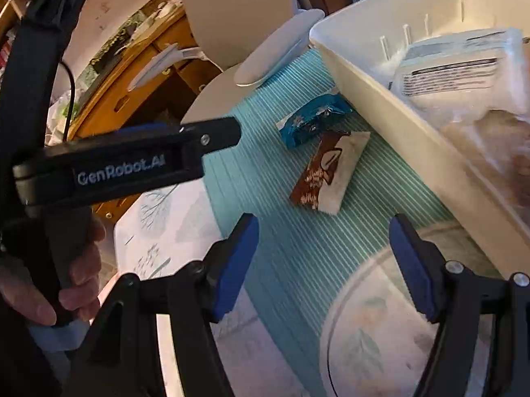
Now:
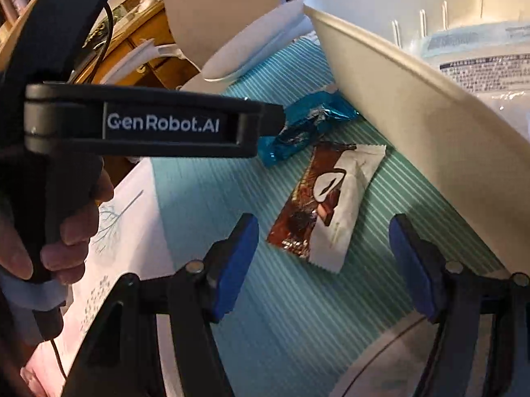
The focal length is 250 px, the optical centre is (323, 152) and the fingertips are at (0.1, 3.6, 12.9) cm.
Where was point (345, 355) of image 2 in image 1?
[340, 276]
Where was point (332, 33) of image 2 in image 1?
[331, 59]
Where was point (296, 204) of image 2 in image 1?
[309, 173]
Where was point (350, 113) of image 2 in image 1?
[347, 110]
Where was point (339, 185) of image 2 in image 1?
[337, 158]
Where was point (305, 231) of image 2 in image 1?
[315, 190]
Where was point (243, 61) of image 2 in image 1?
[267, 68]
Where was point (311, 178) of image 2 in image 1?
[320, 155]
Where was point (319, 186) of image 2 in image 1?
[324, 159]
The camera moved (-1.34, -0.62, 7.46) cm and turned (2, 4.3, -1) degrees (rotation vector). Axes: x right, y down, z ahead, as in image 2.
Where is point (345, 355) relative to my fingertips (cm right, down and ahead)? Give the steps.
Same point in image 1: (340, 276)
Lens distortion: too large to triangulate
Estimated depth ≈ 10.3 cm
Right of the camera ≈ 1.2 cm
Down from the camera ≈ 11.2 cm
From the fingertips = (right, down, depth) - fingertips = (1.2, 11.2, 10.3) - (0.1, 3.6, 12.9) = (1.1, 7.6, -2.6) cm
Between the fingers? no
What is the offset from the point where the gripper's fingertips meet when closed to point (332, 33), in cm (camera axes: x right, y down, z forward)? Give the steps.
Same point in image 1: (331, 59)
Lens distortion: too large to triangulate
Estimated depth ≈ 13.0 cm
Right of the camera ≈ 0.5 cm
Down from the camera ≈ -6.8 cm
From the fingertips = (right, down, depth) - fingertips = (0.5, -6.8, 13.0) - (0.1, 3.6, 12.9) = (0.4, -10.4, 0.1) cm
Between the fingers? no
